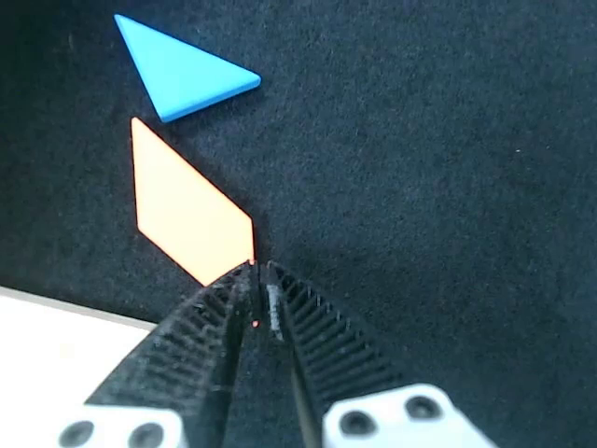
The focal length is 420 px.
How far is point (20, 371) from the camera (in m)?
0.135
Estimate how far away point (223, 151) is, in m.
0.145
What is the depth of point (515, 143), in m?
0.156
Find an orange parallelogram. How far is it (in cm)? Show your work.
Pixel: (187, 210)
Endpoints: (150, 239), (204, 177)
Apparent size = sqrt((204 - 150)**2 + (239 - 177)**2) = 82 px
Real size ~ 2.7 cm
Depth = focal length * real size / apparent size = 420 * 2.7 / 82 = 13.8 cm
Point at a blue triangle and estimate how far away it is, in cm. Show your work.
Pixel: (183, 66)
Endpoints: (158, 116), (189, 45)
Apparent size = sqrt((189 - 158)**2 + (116 - 45)**2) = 77 px
Real size ~ 2.5 cm
Depth = focal length * real size / apparent size = 420 * 2.5 / 77 = 13.6 cm
